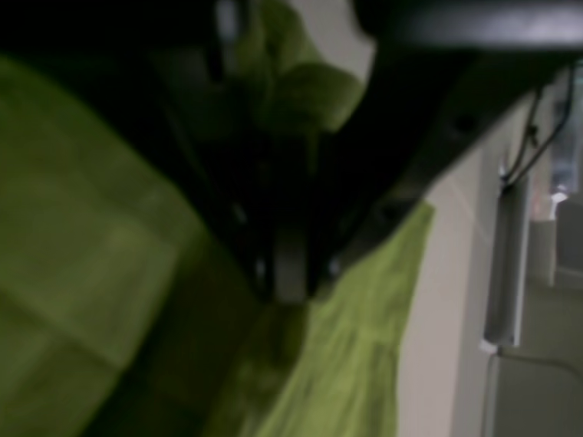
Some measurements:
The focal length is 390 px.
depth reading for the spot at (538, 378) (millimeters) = 500
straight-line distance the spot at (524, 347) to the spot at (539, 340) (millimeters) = 20
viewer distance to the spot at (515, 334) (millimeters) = 505
